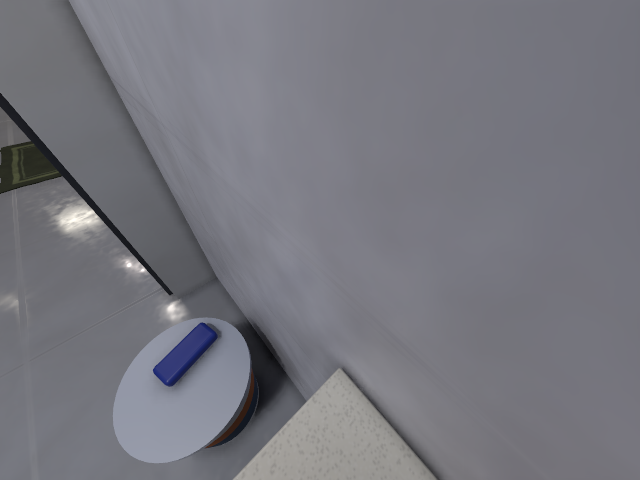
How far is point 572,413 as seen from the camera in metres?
0.091

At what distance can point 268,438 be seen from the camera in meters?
0.811

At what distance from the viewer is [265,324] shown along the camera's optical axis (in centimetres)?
67.9

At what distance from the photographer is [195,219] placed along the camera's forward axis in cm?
70.4

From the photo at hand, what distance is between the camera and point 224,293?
1184 mm

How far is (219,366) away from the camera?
64.0 centimetres

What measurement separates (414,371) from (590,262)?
0.441 ft

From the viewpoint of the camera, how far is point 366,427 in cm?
25.6

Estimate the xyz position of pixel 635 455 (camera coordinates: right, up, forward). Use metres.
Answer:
(0.109, -0.074, 0.081)

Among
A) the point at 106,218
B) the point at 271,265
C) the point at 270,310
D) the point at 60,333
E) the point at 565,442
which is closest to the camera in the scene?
the point at 565,442

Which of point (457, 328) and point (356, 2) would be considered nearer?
point (356, 2)

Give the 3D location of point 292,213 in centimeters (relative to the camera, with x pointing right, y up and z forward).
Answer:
(-2.2, 2.1, 18.9)

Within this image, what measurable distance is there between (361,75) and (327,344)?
0.287 m

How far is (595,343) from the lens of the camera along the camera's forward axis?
2.89 inches

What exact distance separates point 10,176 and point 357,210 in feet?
9.746

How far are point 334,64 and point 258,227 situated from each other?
0.205m

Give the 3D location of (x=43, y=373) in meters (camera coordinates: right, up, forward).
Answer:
(-1.094, -0.528, 0.927)

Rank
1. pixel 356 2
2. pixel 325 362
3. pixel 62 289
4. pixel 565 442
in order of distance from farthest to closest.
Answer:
pixel 62 289, pixel 325 362, pixel 565 442, pixel 356 2

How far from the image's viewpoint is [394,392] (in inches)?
8.35

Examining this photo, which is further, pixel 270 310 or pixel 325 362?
pixel 270 310

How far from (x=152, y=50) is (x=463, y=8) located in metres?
0.321

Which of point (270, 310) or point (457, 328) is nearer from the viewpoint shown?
point (457, 328)

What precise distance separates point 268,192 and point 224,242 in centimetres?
35.1
